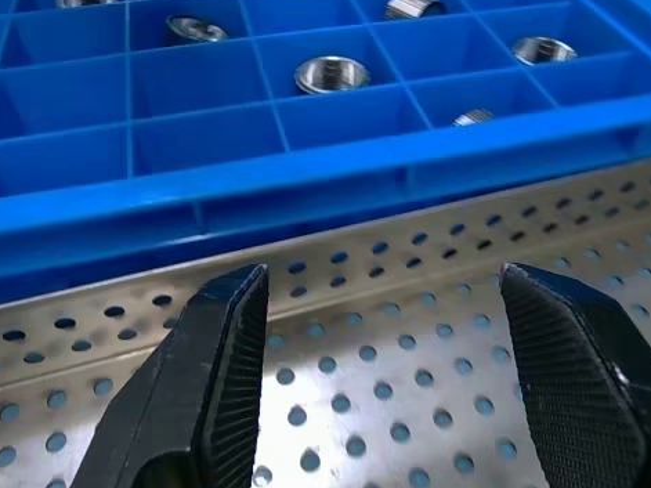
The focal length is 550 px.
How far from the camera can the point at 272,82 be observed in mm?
253

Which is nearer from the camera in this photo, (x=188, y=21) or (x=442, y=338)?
(x=442, y=338)

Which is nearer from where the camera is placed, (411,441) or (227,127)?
(411,441)

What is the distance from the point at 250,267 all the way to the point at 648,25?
233 mm

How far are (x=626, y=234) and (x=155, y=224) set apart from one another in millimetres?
190

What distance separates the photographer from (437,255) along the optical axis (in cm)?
20.2

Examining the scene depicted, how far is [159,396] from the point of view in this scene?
2.59 inches

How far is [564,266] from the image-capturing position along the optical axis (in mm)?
218

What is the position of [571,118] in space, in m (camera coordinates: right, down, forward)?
(0.085, -0.044, 0.186)

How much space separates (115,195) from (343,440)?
102 millimetres

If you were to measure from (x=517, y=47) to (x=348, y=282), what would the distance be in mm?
157

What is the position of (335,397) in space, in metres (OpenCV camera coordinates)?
(0.003, 0.051, 0.181)

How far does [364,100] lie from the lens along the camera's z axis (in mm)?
222

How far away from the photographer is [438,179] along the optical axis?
0.604ft

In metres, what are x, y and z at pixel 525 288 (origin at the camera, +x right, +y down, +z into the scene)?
(0.035, 0.008, 0.094)

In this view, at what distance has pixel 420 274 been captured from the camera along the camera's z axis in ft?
0.684

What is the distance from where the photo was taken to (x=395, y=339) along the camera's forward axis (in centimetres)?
19.5

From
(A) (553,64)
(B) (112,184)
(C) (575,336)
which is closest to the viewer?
(C) (575,336)

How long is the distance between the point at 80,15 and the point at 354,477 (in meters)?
0.240

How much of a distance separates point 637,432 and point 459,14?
243 mm

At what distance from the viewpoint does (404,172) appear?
0.180 metres

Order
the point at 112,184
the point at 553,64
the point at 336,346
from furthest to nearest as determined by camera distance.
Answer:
1. the point at 553,64
2. the point at 336,346
3. the point at 112,184
